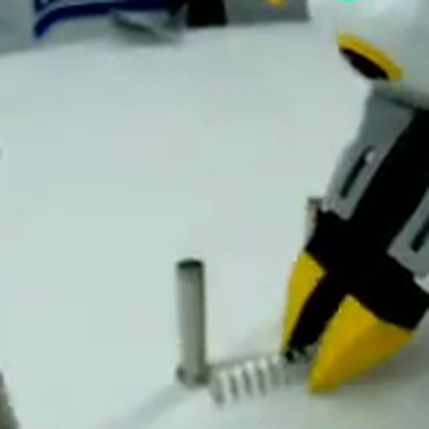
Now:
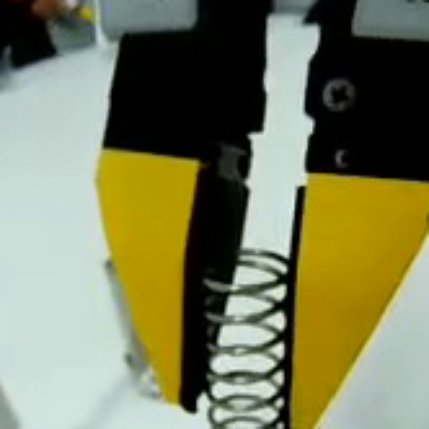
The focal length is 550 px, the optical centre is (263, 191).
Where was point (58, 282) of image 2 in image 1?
[232, 218]
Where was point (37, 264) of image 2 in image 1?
[212, 200]
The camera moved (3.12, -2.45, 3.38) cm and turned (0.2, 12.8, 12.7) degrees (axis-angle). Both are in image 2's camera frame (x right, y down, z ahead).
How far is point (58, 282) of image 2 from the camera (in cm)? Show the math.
In image 1: (232, 218)
Lens distortion: too large to triangulate
Estimated depth ≈ 32.5 cm
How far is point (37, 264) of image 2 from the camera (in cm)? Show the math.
In image 1: (212, 200)
Lens distortion: too large to triangulate
Estimated depth ≈ 34.8 cm
